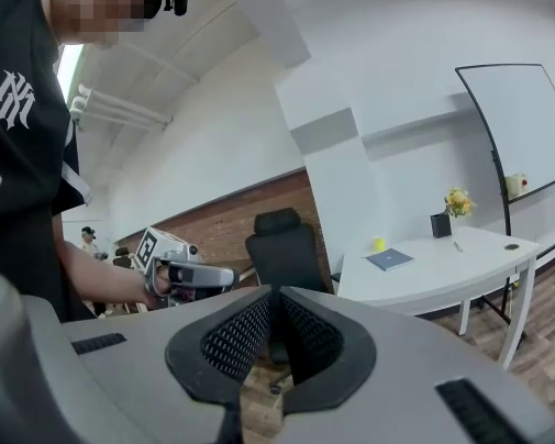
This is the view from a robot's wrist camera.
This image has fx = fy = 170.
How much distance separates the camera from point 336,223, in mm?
1054 millimetres

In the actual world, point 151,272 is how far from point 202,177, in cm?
158.8 centimetres

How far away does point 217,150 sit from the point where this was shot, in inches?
58.3 inches

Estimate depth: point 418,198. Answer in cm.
95.6 centimetres

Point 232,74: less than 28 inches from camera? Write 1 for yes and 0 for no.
0

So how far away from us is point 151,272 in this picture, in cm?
21.2 centimetres

